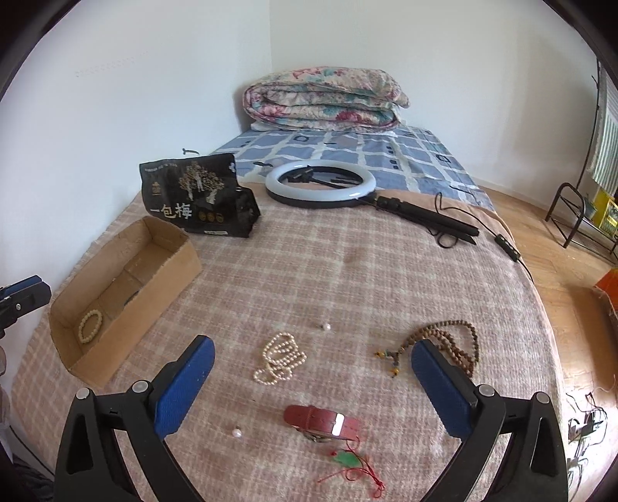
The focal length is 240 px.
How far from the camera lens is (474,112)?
101.0 centimetres

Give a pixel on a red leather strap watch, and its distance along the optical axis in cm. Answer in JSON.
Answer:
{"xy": [323, 423], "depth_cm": 15.4}

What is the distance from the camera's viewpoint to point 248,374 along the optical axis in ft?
0.759

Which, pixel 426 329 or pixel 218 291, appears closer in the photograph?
pixel 426 329

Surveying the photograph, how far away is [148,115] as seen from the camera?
477 mm

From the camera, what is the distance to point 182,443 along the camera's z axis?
169 millimetres

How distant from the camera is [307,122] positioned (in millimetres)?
951

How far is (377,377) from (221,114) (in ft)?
3.613

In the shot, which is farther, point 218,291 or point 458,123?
point 458,123

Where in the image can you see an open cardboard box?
(169, 251)

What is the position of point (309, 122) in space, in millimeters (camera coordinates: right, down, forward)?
(-5, -673, 950)

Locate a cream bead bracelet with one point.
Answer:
(91, 326)

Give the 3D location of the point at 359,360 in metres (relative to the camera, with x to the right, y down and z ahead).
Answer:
(0.053, 0.100, 0.241)

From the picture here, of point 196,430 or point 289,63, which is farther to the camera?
point 289,63

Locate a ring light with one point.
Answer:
(320, 185)

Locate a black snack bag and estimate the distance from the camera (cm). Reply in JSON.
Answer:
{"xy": [197, 197], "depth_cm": 36.1}

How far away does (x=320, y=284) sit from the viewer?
31.9 centimetres

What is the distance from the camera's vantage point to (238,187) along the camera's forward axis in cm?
33.6

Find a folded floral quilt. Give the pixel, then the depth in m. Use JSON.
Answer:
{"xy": [324, 98], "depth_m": 0.862}

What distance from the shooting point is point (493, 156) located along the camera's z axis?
116.5 centimetres

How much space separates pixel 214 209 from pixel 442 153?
0.979 m

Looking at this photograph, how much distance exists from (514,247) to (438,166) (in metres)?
0.455

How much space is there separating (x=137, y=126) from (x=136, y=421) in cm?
75.7
